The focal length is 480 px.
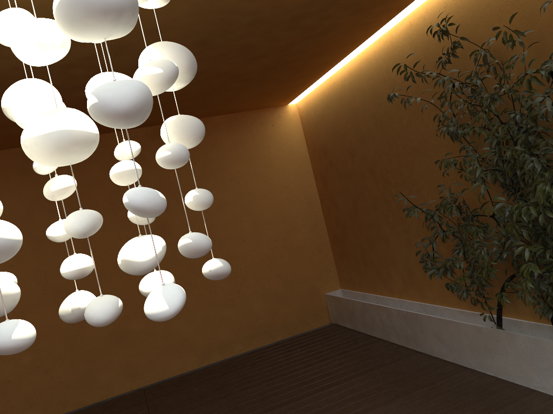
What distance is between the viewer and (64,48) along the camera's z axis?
102cm

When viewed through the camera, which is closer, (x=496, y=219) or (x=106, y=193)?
(x=496, y=219)

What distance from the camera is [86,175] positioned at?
18.3 feet

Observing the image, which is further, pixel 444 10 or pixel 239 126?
pixel 239 126

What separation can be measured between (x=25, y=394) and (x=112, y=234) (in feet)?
6.33

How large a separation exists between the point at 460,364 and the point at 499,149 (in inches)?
74.8

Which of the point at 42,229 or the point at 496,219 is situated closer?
the point at 496,219

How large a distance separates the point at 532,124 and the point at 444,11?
4.41 ft

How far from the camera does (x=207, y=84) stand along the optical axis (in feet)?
15.4

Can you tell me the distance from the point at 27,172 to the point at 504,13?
194 inches

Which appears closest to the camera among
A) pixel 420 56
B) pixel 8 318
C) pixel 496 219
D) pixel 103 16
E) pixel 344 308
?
pixel 103 16

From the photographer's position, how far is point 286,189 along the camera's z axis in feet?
20.9

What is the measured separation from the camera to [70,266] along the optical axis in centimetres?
112

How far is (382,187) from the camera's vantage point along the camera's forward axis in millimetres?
5016

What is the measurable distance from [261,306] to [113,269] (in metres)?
1.87

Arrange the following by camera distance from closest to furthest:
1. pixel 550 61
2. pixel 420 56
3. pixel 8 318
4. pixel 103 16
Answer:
1. pixel 103 16
2. pixel 550 61
3. pixel 420 56
4. pixel 8 318

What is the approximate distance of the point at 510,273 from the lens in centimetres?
364

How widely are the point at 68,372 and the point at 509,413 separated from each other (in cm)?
447

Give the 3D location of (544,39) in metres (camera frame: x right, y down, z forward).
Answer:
(1.66, -1.04, 2.97)

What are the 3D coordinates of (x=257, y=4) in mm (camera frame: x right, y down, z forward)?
(-127, -1342, 3170)

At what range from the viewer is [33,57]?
39.1 inches

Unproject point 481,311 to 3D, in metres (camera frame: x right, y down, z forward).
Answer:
(1.73, 0.88, 4.02)

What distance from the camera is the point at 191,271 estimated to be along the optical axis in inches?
231
